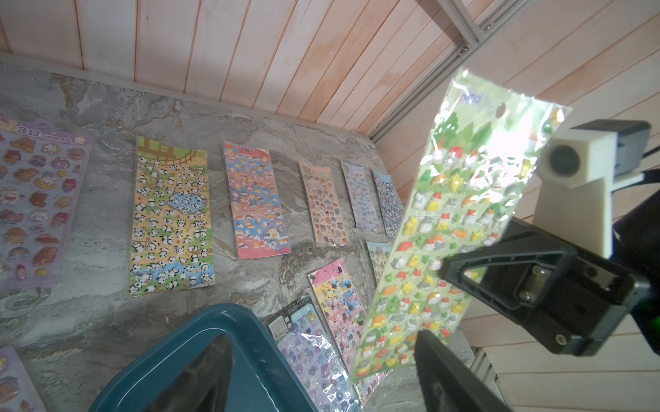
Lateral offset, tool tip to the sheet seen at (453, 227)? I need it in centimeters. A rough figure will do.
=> right by 8 centimeters
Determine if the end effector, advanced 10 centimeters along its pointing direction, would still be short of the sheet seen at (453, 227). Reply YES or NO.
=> NO
